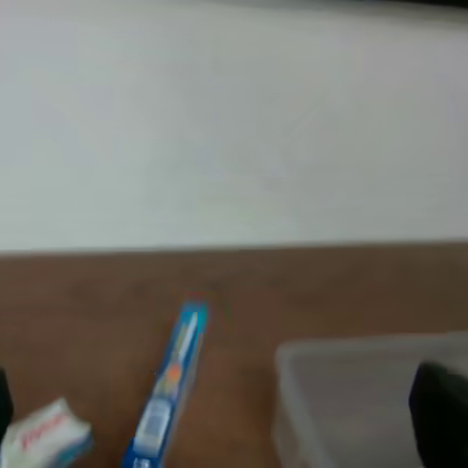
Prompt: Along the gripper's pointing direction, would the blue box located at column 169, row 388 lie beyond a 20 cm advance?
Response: No

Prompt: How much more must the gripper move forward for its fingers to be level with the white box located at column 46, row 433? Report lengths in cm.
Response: 18.0

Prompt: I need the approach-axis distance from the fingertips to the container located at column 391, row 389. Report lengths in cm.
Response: 26.2

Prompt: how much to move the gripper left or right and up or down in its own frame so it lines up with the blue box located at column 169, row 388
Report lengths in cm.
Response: left by 2.4, down by 17.9

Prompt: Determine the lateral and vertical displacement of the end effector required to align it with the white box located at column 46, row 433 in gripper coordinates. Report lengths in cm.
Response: left by 13.4, down by 24.3

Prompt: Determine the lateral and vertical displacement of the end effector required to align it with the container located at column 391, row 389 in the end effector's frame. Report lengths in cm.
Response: right by 20.6, down by 27.6

